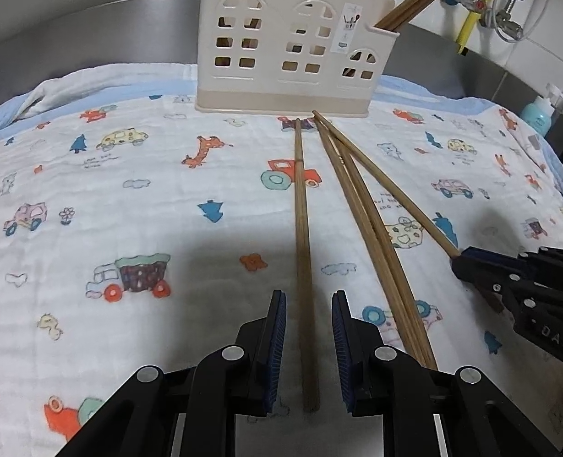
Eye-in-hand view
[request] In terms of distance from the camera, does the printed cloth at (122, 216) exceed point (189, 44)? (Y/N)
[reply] N
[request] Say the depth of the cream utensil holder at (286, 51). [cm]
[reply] 21.7 cm or so.
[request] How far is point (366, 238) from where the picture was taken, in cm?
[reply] That's 17.8 cm.
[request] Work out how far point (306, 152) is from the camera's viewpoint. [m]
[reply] About 0.231 m from the camera.
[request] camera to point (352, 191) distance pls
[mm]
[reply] Point (352, 191) sits about 203 mm away.
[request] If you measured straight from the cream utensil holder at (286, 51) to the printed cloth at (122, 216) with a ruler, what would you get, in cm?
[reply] ~19.2 cm
